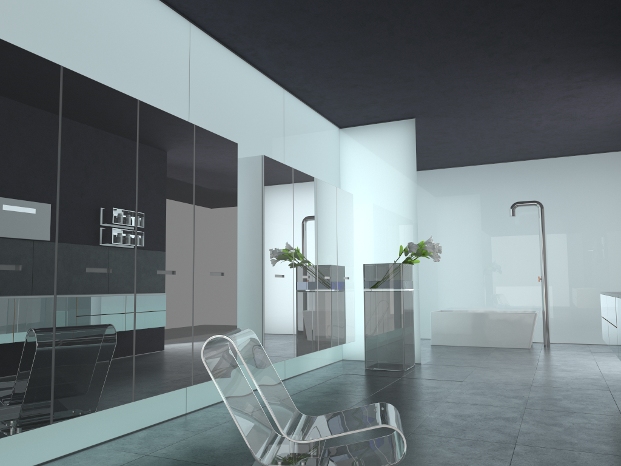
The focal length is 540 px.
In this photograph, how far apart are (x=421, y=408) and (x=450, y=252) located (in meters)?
7.04

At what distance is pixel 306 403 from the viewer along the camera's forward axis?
17.7 ft

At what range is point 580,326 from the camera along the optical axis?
34.9 ft

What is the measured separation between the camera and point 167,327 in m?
4.20

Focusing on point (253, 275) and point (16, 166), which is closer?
point (16, 166)

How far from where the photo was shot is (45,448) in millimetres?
3629

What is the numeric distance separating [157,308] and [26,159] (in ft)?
4.82

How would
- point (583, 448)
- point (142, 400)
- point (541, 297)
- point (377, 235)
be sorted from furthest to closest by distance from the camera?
point (541, 297) > point (377, 235) > point (142, 400) > point (583, 448)

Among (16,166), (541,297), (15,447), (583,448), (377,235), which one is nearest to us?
(16,166)

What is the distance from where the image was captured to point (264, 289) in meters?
5.62

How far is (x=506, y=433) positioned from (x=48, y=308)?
3463 millimetres

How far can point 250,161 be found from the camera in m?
5.78

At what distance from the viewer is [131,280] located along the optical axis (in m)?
3.87

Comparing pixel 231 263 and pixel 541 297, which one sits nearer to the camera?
pixel 231 263

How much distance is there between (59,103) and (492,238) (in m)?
9.76

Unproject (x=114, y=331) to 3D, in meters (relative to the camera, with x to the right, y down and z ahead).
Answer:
(-1.35, 0.60, 3.71)

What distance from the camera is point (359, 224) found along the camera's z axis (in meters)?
8.63

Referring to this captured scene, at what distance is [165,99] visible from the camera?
16.1 feet

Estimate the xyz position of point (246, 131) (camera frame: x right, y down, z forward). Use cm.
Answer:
(-74, -130, 618)

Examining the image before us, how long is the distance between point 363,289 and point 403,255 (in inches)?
40.0

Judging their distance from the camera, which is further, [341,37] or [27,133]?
[341,37]

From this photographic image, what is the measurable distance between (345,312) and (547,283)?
4756 millimetres

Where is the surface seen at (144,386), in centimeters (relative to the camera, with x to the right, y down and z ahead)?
(-122, 104, 394)
